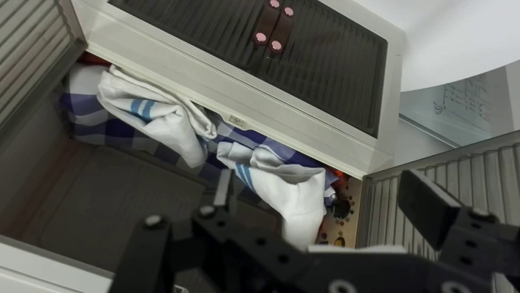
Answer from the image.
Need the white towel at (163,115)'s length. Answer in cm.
Looks like 15.8 centimeters.
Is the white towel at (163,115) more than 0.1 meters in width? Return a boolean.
false
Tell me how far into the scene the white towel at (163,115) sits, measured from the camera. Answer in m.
I'd estimate 0.343 meters.
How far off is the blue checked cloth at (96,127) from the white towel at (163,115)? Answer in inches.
About 6.3 inches, straight-line.
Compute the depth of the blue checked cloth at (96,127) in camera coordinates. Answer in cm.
Roughly 43.7 centimeters.
